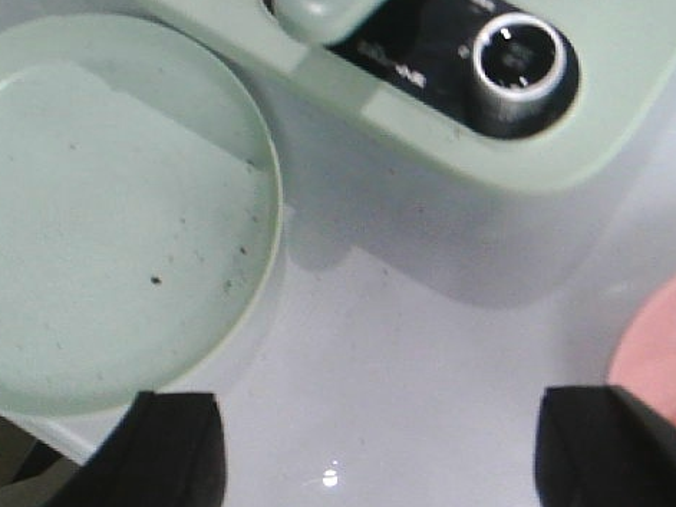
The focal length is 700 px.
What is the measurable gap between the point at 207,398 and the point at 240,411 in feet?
0.68

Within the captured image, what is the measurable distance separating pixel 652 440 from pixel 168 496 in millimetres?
63

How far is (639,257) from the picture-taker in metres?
0.31

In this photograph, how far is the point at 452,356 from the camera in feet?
1.03

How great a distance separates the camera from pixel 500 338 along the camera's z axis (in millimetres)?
313

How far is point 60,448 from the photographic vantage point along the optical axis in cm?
32.6

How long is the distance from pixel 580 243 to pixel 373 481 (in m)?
0.14

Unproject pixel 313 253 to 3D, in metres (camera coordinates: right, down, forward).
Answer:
(-0.011, 0.000, 0.325)

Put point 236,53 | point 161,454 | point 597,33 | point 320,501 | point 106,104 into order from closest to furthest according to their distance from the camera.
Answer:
point 161,454, point 597,33, point 236,53, point 320,501, point 106,104

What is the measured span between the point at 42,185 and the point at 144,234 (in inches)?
2.16

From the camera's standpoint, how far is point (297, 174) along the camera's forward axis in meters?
0.33

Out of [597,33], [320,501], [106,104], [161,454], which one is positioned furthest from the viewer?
[106,104]

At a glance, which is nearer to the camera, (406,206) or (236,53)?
(236,53)

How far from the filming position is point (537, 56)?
24.7cm

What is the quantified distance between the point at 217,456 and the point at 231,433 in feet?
0.69

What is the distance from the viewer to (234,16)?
0.924 feet

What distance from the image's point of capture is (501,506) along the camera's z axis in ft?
0.99

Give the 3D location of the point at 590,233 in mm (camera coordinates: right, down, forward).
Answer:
(114, -9, 315)

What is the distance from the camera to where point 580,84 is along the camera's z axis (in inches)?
10.39

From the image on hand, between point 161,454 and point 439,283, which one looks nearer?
point 161,454

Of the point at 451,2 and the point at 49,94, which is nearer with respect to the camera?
the point at 451,2

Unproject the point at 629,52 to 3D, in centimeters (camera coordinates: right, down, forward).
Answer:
(11.0, -7.6, 26.4)

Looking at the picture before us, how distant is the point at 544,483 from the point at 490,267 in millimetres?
215
